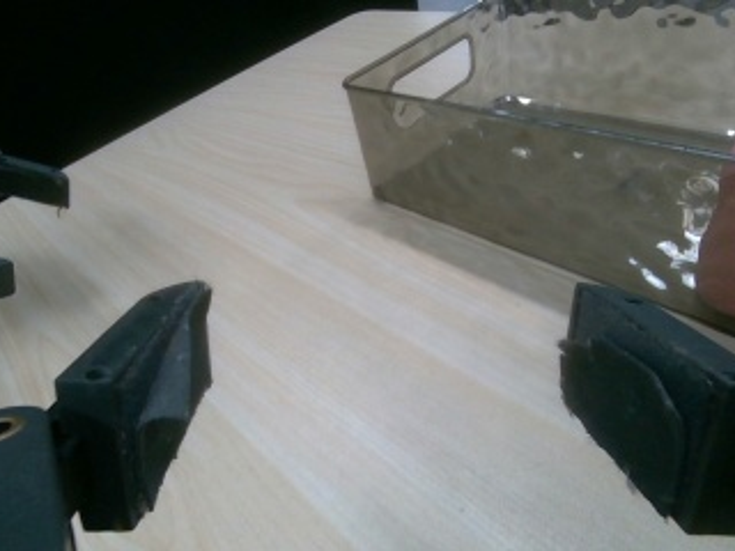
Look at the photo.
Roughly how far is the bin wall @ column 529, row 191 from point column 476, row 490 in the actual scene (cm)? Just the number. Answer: 12.8
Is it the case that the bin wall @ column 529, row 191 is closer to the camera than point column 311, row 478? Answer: No.
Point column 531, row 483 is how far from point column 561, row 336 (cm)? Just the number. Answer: 6.8
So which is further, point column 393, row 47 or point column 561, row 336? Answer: point column 393, row 47
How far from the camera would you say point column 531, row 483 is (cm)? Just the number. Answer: 17.6
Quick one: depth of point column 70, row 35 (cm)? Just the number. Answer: 80.3
